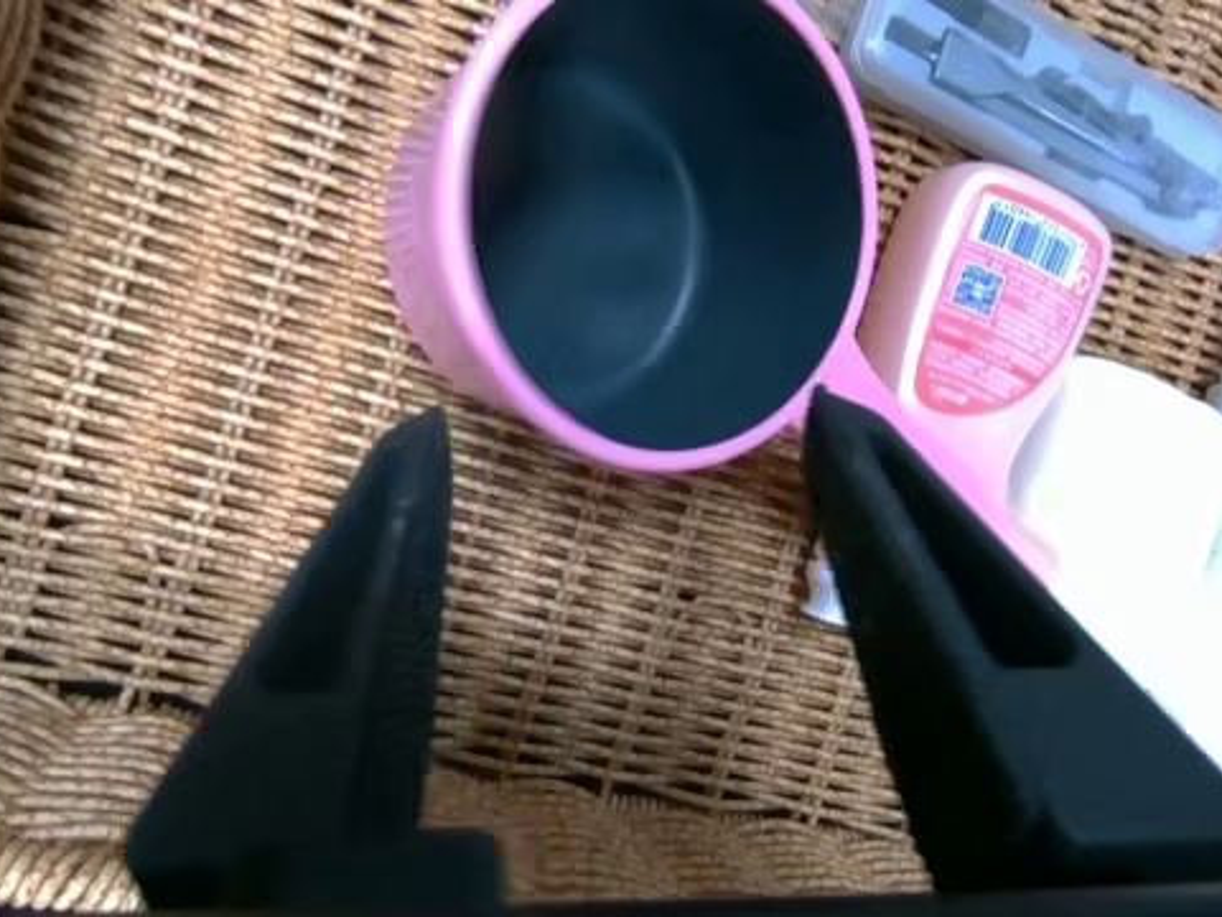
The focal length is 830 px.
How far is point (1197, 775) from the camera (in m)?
0.065
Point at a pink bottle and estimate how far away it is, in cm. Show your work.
Position in the image: (996, 258)
Edges: (918, 422), (1038, 183)
Size in pixels = √((1038 − 918)² + (422 − 183)²) = 267 px
True size ≈ 6.6 cm
Distance = focal length × true size ÷ size in pixels = 830 × 6.6 ÷ 267 = 20.5 cm
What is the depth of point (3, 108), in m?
0.164
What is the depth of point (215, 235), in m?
0.183
